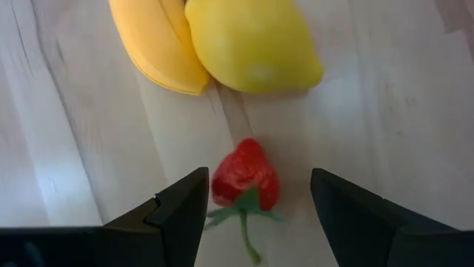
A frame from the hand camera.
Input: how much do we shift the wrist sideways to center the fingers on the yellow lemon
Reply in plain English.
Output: I need to move sideways to line up with the yellow lemon, and the move is 0.005 m left.
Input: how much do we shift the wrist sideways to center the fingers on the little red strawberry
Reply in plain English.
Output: I need to move sideways to line up with the little red strawberry, and the move is 0.007 m left.
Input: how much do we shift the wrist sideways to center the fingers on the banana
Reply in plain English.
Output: I need to move sideways to line up with the banana, and the move is 0.046 m left.
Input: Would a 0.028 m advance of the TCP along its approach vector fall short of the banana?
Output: No.
